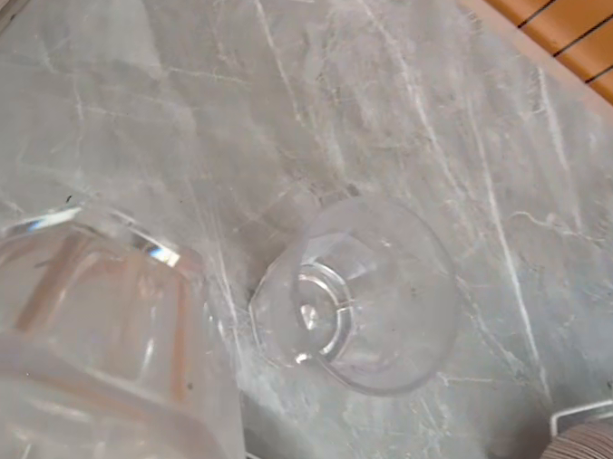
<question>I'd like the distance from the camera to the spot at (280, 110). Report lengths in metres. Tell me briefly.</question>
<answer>The depth of the spot at (280, 110) is 0.380 m.</answer>
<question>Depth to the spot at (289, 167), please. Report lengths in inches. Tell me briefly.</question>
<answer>Along the camera's viewing axis, the spot at (289, 167) is 14.7 in out.</answer>
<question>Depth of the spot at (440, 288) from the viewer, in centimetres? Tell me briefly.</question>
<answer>In this image, the depth of the spot at (440, 288) is roughly 39.5 cm.</answer>
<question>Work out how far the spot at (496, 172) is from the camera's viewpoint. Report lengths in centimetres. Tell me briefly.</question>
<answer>In camera coordinates, the spot at (496, 172) has a depth of 43.7 cm.</answer>
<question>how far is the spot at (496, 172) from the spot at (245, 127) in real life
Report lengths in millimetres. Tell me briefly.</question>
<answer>The distance from the spot at (245, 127) to the spot at (496, 172) is 184 mm.</answer>
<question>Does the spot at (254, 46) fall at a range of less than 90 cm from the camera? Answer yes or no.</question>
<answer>yes</answer>
